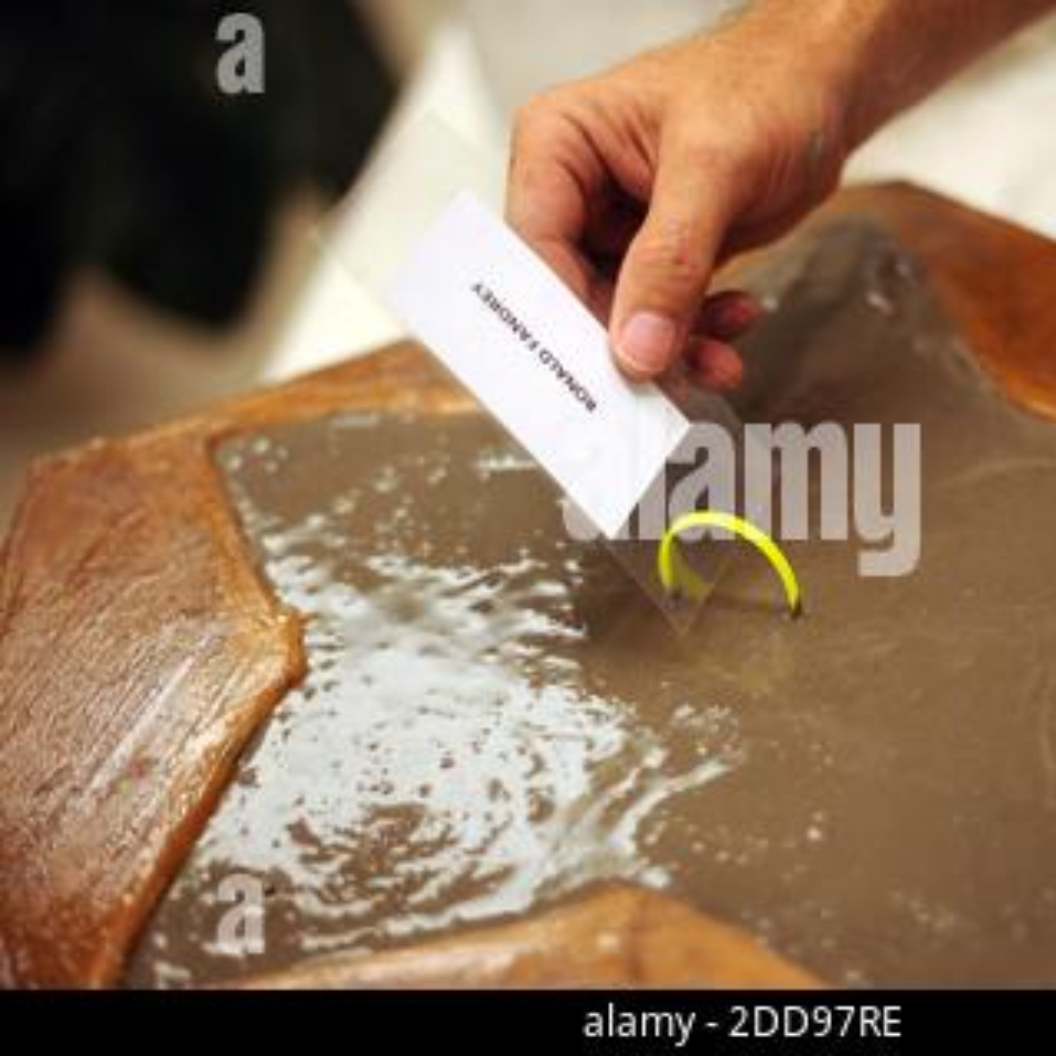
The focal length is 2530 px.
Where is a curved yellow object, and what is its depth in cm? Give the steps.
Pixel: (733, 524)
Edge pixels: (657, 547), (796, 574)
Span in the image = √((796 - 657)² + (574 - 547)²) = 142 px
Real span ≈ 3.7 cm
Distance from the camera = focal length × real span / span in the image = 2530 × 3.7 / 142 = 65.9 cm
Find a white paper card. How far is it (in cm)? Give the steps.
Pixel: (534, 362)
Edge pixels: (428, 233), (643, 491)
Span in the image = √((643 - 428)² + (491 - 233)²) = 336 px
Real span ≈ 8.6 cm
Distance from the camera = focal length × real span / span in the image = 2530 × 8.6 / 336 = 64.8 cm
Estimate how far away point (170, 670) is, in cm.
66.3
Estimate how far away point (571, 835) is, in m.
0.610
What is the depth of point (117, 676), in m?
0.663
